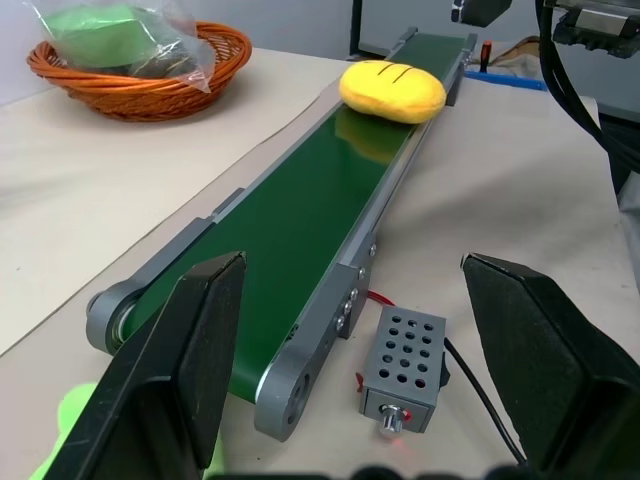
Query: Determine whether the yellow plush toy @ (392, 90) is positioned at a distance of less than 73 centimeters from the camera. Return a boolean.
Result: True
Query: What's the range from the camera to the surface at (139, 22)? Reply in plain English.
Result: Its depth is about 44.4 centimeters.
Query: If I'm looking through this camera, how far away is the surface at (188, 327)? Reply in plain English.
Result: That's 6.6 centimeters.
